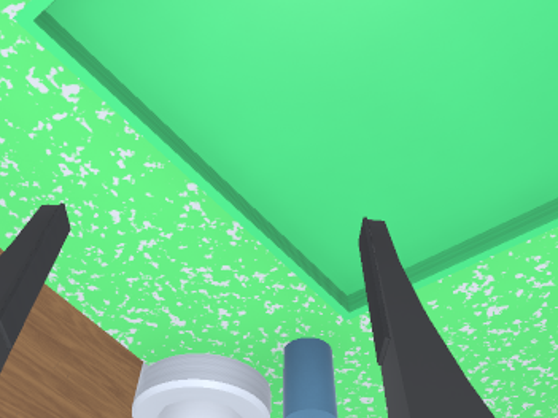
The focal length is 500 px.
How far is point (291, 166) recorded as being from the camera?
0.228m

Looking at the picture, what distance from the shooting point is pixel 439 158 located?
22.4 cm

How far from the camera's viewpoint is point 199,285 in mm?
289

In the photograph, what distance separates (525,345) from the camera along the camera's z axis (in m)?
0.323

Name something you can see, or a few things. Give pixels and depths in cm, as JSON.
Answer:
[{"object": "cylinder", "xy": [309, 388], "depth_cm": 29.7}]

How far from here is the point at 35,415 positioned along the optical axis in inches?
22.43

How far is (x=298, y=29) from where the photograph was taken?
0.184 meters
